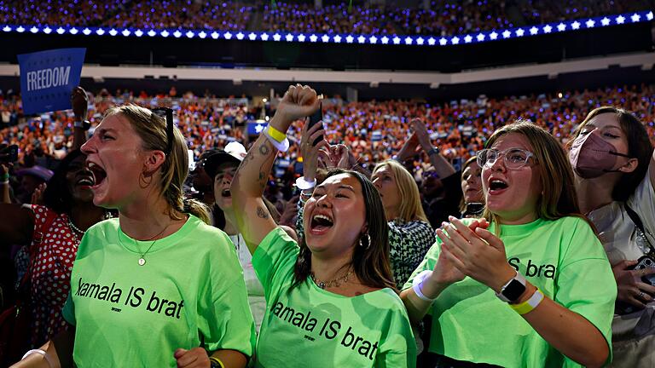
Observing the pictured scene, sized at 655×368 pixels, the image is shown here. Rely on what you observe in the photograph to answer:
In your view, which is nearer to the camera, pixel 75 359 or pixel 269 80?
pixel 75 359

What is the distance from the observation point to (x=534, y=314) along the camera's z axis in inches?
68.8

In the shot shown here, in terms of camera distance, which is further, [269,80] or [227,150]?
[269,80]

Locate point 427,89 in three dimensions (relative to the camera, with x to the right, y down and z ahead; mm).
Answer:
(4725, -4484, 29750)

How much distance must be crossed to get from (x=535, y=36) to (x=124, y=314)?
93.7 ft

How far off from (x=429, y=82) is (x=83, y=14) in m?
15.9

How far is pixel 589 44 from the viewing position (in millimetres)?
26594

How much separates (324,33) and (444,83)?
5992 mm

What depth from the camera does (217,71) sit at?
27641 mm

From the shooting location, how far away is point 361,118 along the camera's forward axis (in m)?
26.0

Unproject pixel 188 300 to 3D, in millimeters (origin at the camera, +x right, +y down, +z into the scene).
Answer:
(-426, 356, 1928)

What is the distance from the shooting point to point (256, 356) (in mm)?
2127

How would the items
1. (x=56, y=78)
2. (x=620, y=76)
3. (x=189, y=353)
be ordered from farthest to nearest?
1. (x=620, y=76)
2. (x=56, y=78)
3. (x=189, y=353)

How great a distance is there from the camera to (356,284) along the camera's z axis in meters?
2.14

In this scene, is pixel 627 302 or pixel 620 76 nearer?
pixel 627 302

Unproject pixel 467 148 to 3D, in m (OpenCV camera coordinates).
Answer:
(4.94, -1.25, 22.23)

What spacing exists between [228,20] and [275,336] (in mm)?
28642

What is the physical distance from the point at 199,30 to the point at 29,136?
32.9 feet

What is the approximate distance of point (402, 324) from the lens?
6.61 ft

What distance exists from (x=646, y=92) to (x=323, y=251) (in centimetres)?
2512

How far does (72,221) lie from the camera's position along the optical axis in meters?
2.86

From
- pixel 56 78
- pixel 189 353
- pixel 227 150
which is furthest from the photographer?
pixel 56 78

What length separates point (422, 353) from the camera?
2602 millimetres
